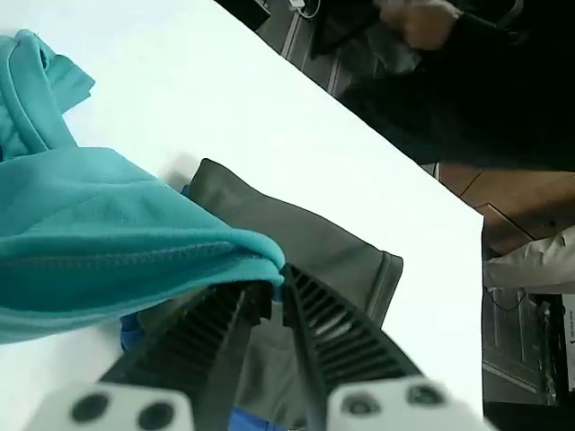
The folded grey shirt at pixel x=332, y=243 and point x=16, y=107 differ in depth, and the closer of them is point x=16, y=107.
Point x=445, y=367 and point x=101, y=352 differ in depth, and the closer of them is point x=101, y=352.
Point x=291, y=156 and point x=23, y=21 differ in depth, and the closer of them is point x=23, y=21.
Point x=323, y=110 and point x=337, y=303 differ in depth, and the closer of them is point x=337, y=303.
